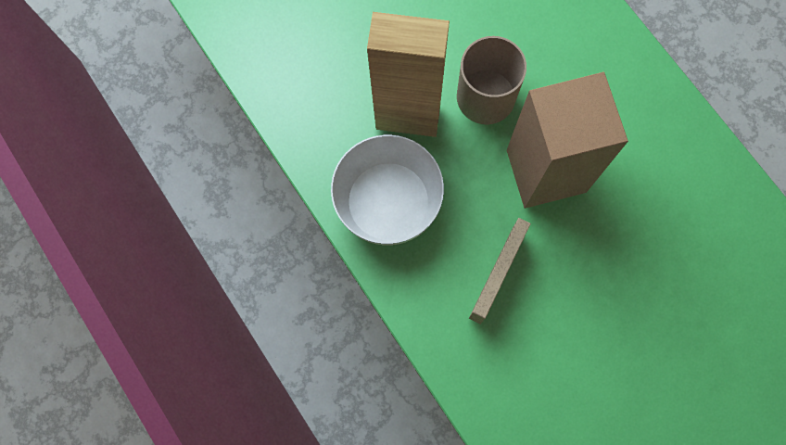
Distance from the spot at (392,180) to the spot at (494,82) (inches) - 7.8 inches
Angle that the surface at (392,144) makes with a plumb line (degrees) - 11 degrees
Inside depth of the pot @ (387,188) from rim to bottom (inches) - 2.5 inches
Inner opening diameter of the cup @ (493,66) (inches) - 3.0 inches
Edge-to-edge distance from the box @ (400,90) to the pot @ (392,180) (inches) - 1.2 inches
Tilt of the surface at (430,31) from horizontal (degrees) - 0 degrees
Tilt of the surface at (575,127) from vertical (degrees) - 90 degrees
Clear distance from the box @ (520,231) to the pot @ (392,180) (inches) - 3.6 inches
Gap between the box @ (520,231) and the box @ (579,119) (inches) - 1.3 inches
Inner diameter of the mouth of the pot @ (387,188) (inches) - 5.4 inches
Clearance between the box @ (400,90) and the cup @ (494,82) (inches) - 0.9 inches
